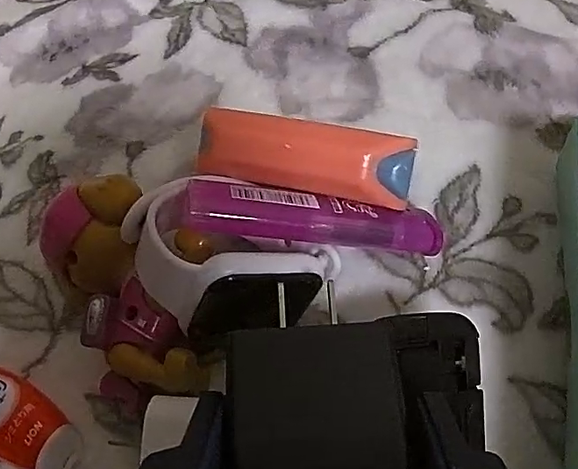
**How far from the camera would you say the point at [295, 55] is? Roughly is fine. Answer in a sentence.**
I'd estimate 22 centimeters.

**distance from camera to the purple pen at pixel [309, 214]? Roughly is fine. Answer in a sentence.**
The depth is 15 centimeters.

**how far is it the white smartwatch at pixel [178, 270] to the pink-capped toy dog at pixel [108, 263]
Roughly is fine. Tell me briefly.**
About 3 centimeters.

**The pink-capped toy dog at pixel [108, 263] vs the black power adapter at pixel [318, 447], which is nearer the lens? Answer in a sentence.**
That's the black power adapter.

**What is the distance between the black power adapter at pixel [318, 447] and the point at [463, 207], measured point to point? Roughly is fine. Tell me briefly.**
Straight line: 11 centimeters.

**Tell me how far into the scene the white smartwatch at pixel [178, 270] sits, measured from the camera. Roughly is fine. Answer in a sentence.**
It's roughly 14 centimeters from the lens.

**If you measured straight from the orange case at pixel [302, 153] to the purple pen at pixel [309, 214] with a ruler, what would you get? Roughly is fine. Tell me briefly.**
Looks like 2 centimeters.

